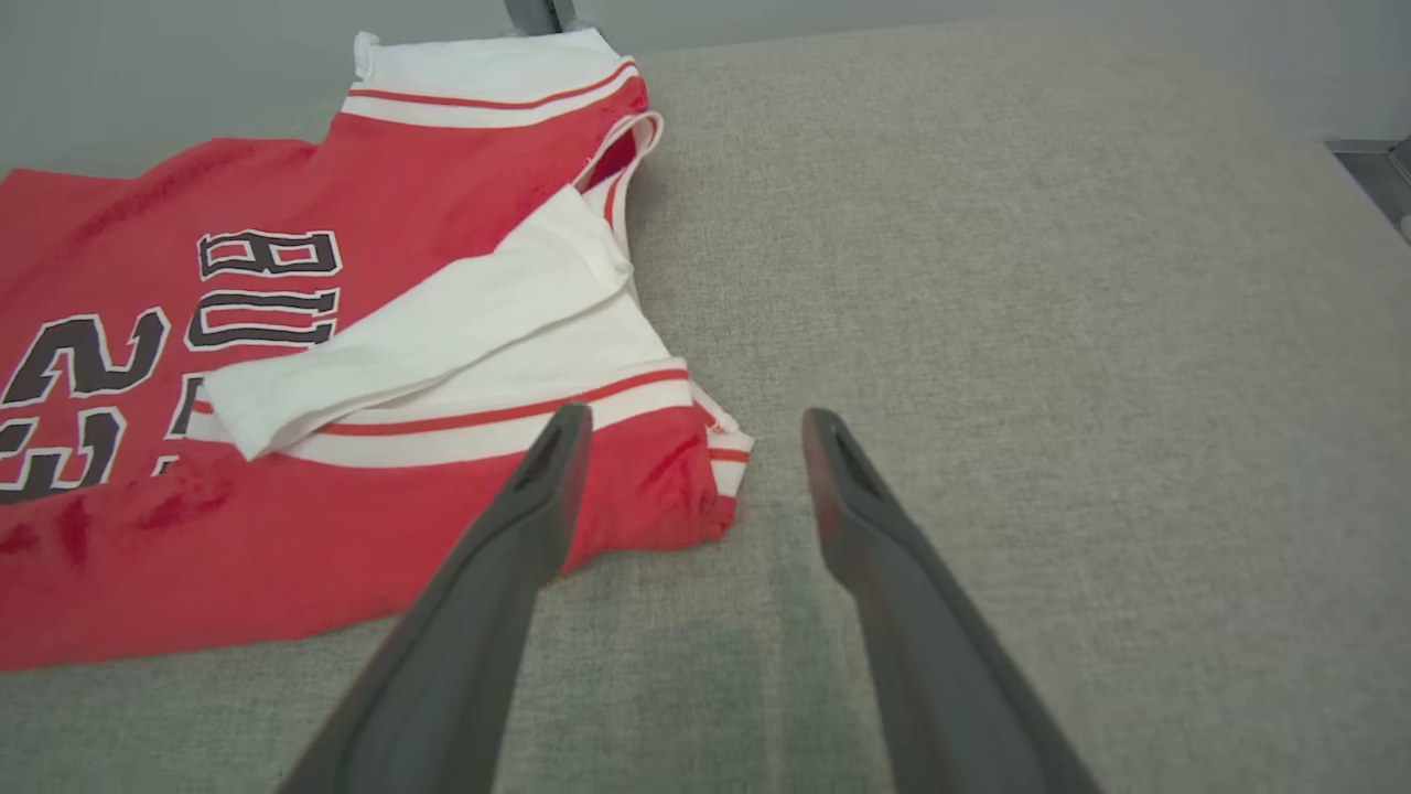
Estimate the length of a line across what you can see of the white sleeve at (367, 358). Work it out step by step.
Physical size ≈ 12.7 cm
Edge pixels: (227, 432), (611, 231)
Size in pixels = √((611 - 227)² + (432 - 231)²) = 433 px
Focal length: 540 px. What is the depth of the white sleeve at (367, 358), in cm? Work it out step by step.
Depth = focal length · physical size / size in pixels = 540 · 12.7 / 433 = 15.8 cm
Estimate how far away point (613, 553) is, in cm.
15.4
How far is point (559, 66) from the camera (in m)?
0.252
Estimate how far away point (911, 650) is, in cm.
6.3
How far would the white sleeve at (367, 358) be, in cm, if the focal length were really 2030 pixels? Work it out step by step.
Depth = focal length · physical size / size in pixels = 2030 · 12.7 / 433 = 59.5 cm
